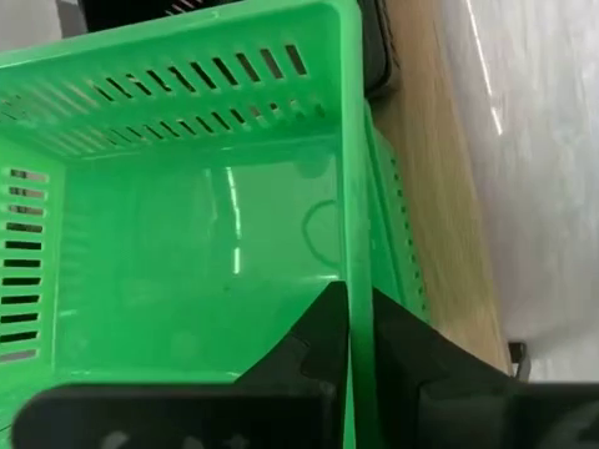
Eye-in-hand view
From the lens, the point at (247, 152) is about 7.7 in away.
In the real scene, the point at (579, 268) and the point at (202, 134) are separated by 7.2 in, point to point.
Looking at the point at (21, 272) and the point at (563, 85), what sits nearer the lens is the point at (563, 85).
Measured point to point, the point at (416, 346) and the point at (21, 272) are 8.7 in apart.
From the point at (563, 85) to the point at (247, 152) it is 5.7 in.
